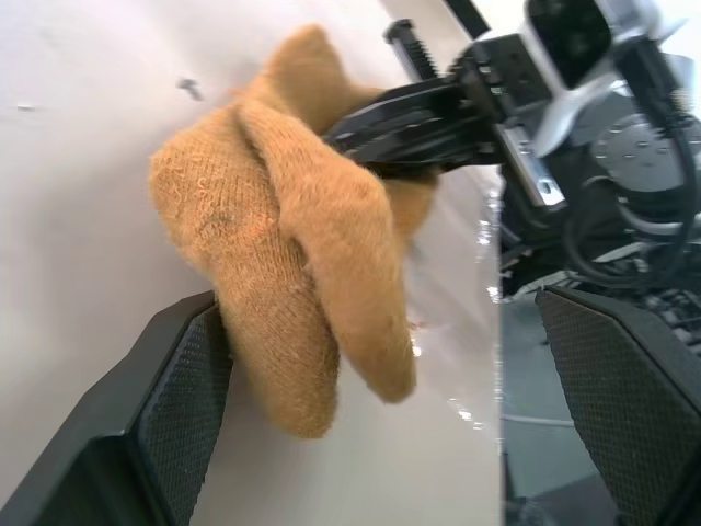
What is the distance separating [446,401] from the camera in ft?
0.597

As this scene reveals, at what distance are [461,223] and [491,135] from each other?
0.098 metres

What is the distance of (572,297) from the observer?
8.9 centimetres

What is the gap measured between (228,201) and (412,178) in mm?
121

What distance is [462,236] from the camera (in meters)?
0.273

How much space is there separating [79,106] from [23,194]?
1.29 inches

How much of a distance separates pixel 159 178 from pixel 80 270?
27 millimetres

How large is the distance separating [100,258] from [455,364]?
0.155 m

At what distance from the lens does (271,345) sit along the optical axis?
80 millimetres

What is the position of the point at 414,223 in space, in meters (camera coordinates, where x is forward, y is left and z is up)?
(0.189, -0.029, 0.019)

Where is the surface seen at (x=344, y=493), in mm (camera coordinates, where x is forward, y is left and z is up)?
(122, 1, -64)

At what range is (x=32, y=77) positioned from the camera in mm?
107

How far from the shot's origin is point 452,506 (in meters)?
0.154

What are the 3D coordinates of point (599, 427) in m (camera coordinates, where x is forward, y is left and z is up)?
(0.077, -0.045, -0.029)

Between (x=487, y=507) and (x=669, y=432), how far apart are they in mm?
131

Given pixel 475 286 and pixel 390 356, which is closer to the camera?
pixel 390 356

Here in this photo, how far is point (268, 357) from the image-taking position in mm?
81

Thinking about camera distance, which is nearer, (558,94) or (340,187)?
(340,187)

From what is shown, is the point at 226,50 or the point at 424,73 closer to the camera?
the point at 226,50

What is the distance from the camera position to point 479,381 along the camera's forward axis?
0.210m

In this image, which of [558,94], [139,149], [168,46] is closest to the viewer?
[139,149]

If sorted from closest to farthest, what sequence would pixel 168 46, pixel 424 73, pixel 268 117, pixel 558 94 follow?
1. pixel 268 117
2. pixel 168 46
3. pixel 558 94
4. pixel 424 73

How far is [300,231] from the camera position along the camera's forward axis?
0.081m
